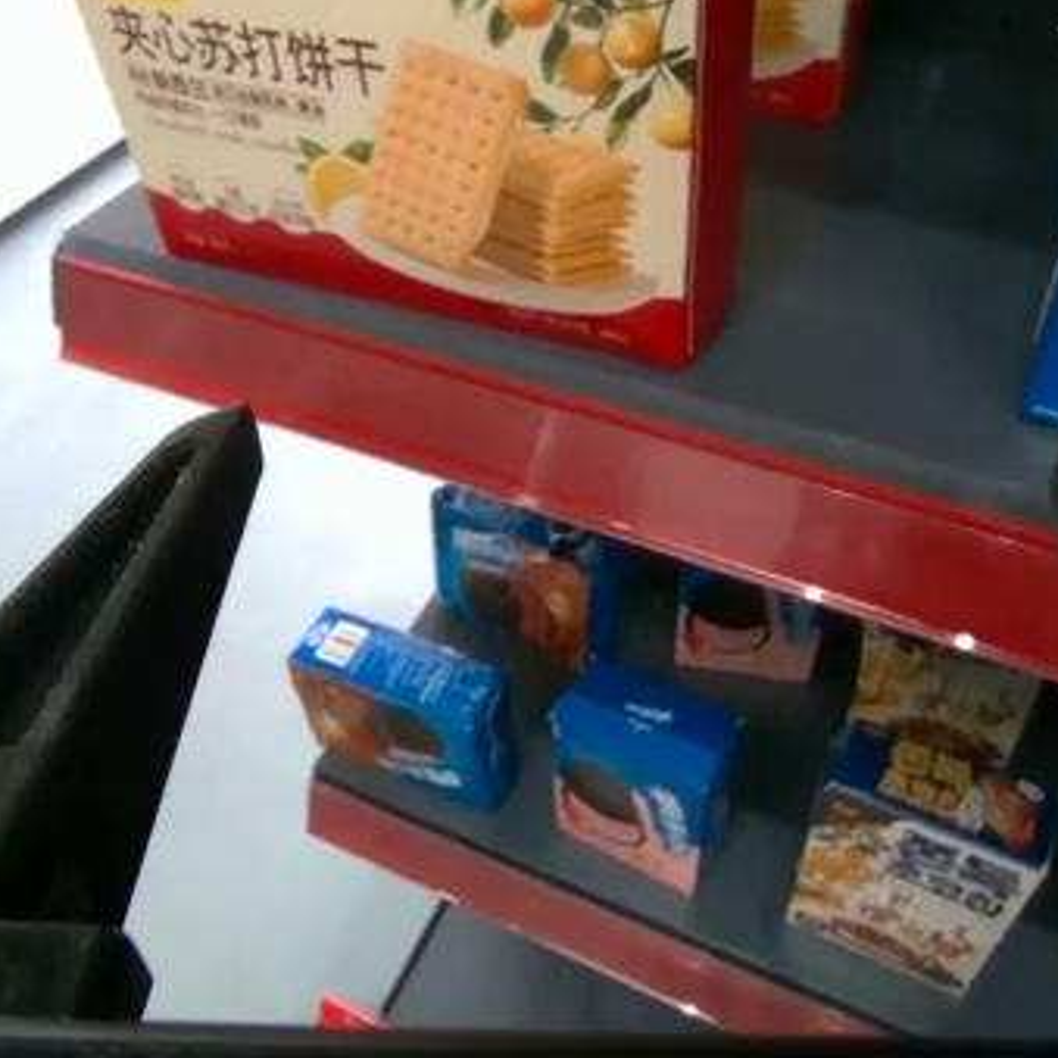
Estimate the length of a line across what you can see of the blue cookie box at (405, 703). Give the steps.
Real size ~ 14.8 cm
Edge pixels: (295, 656), (513, 749)
Apparent size = sqrt((513 - 295)**2 + (749 - 656)**2) = 237 px
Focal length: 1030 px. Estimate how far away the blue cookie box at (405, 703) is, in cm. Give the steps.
Depth = focal length * real size / apparent size = 1030 * 14.8 / 237 = 64.3 cm
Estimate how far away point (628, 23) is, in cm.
25.3
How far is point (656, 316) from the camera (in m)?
0.314
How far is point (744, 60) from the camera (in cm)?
29.0
